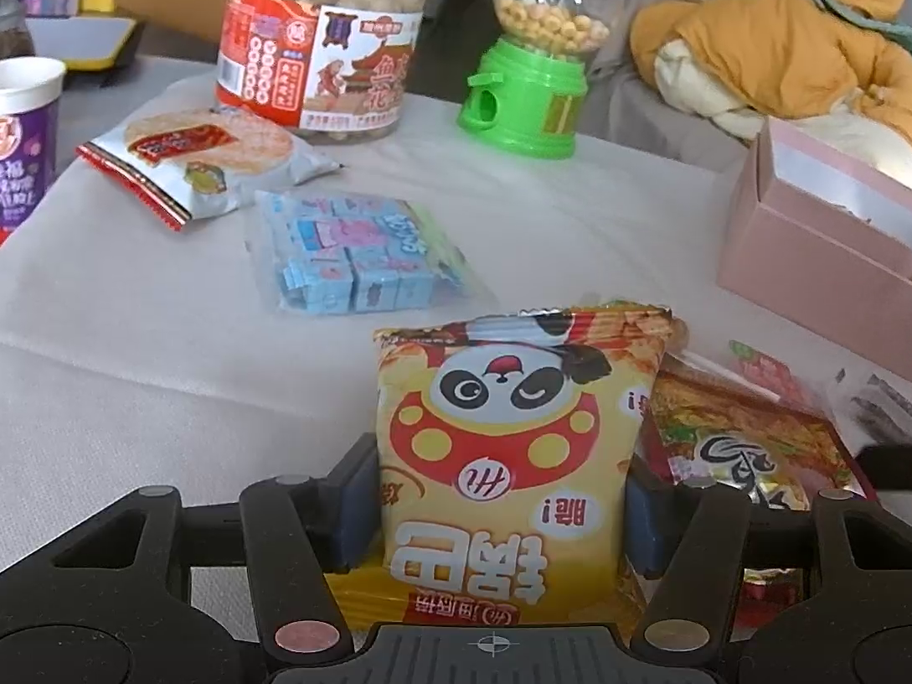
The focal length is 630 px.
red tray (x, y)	Not in this picture
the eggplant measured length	Not in this picture
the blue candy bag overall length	3 inches
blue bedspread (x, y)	Not in frame
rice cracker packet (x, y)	<197, 160>
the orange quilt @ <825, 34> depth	37 inches
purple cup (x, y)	<12, 143>
